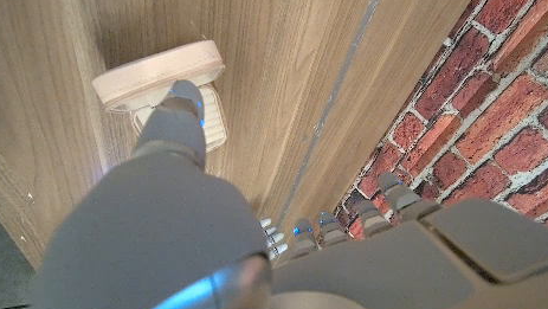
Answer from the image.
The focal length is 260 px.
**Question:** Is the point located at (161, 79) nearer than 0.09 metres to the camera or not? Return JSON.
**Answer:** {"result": false}

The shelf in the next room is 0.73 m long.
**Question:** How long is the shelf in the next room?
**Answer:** The shelf in the next room is 0.73 m long.

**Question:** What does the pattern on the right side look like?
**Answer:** It looks like red bricks with pale mortar between them.

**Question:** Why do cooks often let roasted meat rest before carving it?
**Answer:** Resting helps the meat keep more of its juices when it is cut.

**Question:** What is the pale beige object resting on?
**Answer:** It is resting on a wooden surface.

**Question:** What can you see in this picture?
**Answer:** Grey robot fingers, a pale beige object, a wooden surface and a red brick pattern.

